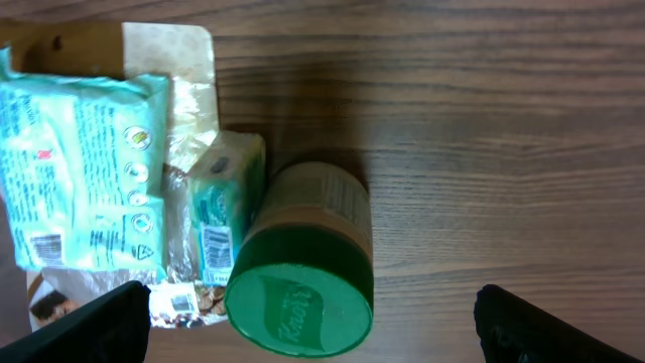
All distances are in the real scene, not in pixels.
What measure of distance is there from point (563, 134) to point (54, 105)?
25.2 centimetres

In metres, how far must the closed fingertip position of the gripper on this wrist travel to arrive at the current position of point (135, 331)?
0.05

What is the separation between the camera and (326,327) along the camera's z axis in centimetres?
14.4

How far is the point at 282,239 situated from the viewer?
13.6cm

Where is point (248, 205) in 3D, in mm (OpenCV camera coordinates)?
(-36, 13, 167)

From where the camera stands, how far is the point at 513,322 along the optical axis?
0.259 feet

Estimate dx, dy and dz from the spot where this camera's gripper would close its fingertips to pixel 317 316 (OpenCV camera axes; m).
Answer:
(-0.001, 0.024, 0.046)

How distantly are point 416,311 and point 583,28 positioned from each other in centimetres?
21.0

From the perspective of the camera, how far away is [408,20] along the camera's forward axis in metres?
0.15

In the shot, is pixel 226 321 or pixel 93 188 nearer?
pixel 93 188

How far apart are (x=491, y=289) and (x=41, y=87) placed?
197mm

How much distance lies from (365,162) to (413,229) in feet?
0.20

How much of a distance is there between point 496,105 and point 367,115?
6.6 cm

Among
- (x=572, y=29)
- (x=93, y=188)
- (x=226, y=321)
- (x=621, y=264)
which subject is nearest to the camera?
(x=572, y=29)

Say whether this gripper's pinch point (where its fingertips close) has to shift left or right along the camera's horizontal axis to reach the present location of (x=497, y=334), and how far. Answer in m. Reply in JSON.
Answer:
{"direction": "right", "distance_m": 0.047}

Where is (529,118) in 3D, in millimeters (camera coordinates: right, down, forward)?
(109, -32, 168)

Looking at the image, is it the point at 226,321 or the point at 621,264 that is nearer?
the point at 621,264

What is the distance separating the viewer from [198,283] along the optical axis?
0.780ft

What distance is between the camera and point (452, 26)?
0.15 metres

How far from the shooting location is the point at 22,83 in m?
0.15

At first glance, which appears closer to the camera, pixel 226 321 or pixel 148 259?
pixel 148 259

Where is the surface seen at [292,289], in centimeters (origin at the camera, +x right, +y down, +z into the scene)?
(-1.1, 4.5, 13.3)

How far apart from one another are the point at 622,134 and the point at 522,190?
0.174ft

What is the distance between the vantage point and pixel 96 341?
0.07 meters

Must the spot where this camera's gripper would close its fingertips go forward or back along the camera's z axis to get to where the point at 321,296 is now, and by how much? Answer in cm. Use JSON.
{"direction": "forward", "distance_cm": 3.9}

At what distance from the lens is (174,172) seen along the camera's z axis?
198 mm

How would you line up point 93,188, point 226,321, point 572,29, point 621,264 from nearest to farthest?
point 572,29 < point 93,188 < point 621,264 < point 226,321
